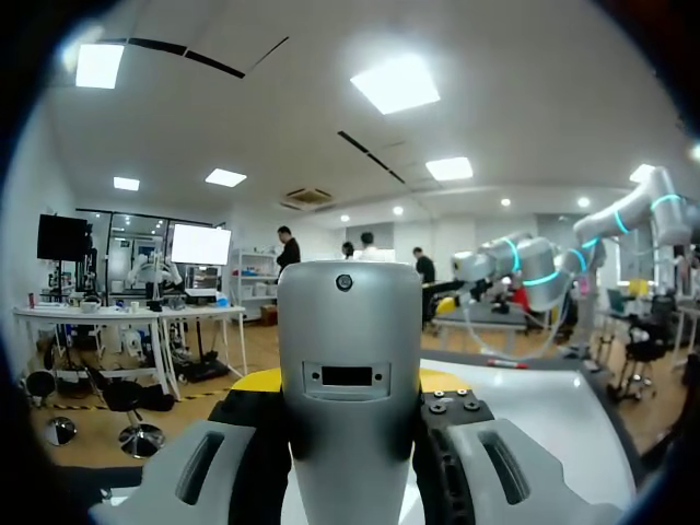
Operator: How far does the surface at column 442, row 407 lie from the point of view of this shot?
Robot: ~2.5 inches
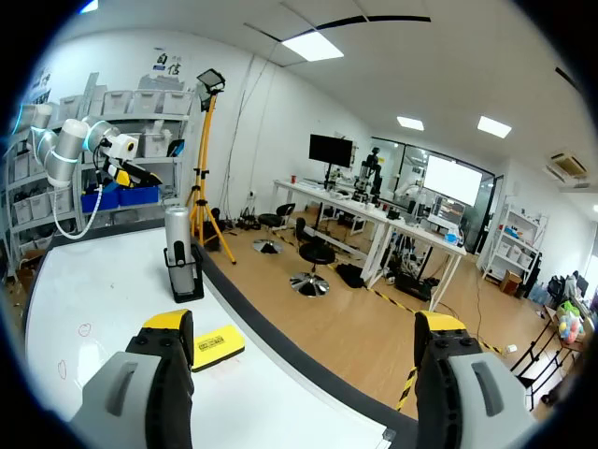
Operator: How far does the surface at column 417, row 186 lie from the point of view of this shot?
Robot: ~96.8 inches
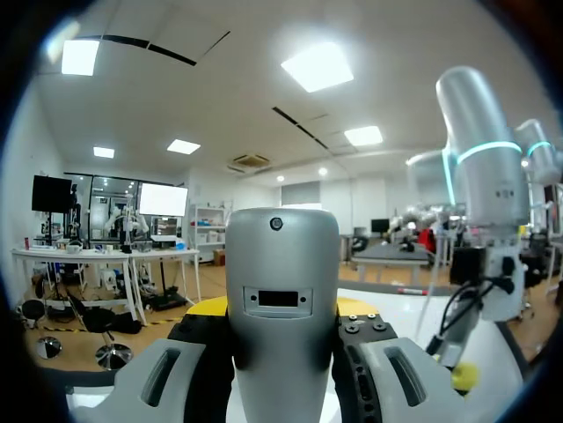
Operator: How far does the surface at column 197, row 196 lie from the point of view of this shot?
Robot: ~182.0 inches
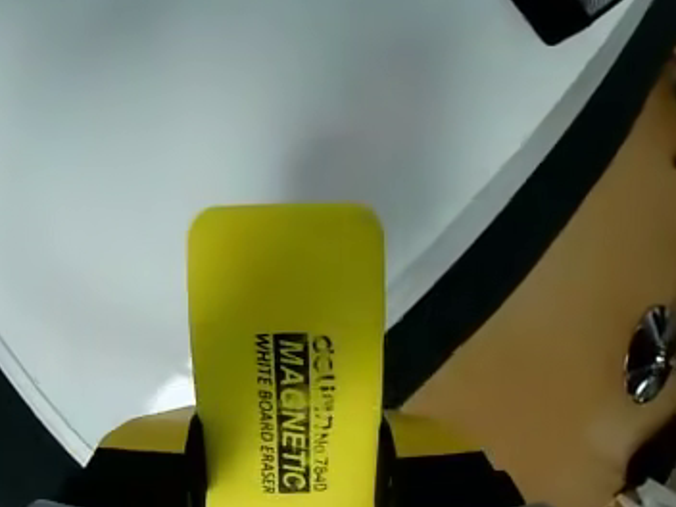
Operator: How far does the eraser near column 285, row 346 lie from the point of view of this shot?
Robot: ~3.5 inches
